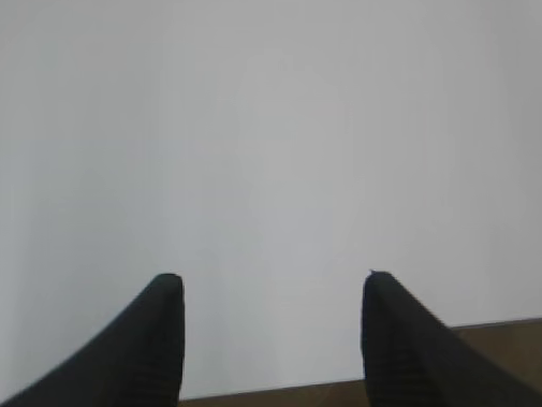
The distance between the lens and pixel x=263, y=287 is 0.349 m.
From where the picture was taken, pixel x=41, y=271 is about 0.346 m away.
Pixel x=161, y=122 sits 0.390 m from the camera.
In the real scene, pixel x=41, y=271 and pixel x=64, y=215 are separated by 0.039 m, point to point.
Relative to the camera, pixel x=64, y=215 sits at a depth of 0.360 m.
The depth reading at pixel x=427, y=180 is 0.382 m.
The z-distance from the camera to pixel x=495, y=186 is 0.382 m.
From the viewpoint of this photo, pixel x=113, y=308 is 0.340 m away.
